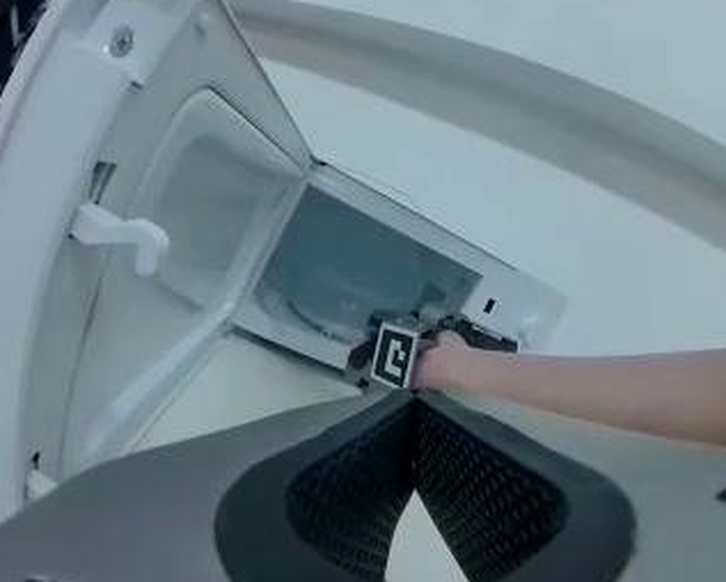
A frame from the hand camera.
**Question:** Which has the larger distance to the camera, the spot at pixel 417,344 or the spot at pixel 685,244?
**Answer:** the spot at pixel 685,244

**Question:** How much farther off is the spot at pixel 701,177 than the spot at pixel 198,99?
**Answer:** 19.0 in

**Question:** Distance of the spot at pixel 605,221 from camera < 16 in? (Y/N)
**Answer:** N

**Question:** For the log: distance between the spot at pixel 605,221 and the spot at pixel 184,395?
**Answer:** 34.1 in

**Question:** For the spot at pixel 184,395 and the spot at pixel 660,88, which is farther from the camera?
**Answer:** the spot at pixel 660,88

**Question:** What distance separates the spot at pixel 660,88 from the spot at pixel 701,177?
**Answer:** 10.8 in

